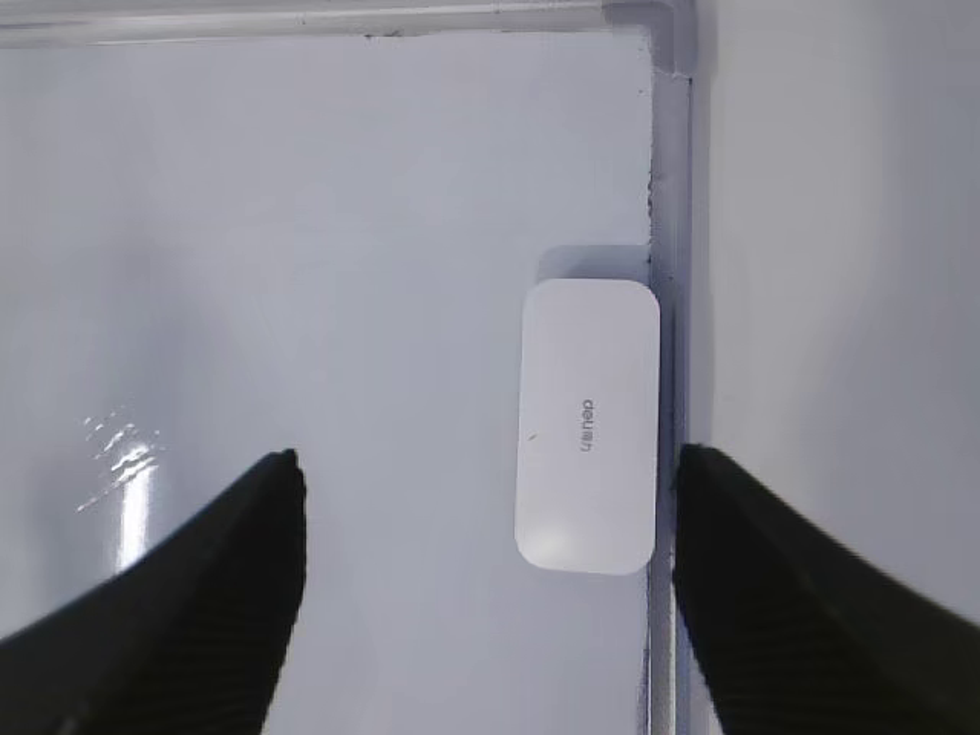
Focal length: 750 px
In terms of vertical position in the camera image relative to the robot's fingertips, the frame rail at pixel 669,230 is further up.
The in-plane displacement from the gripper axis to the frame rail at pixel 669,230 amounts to 9.3 centimeters right and 2.8 centimeters down.
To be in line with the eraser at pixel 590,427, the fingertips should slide 4.9 centimeters right.
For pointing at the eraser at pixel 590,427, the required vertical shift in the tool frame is down.
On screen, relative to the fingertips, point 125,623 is lower.
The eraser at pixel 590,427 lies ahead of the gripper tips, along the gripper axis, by 18.3 centimeters.
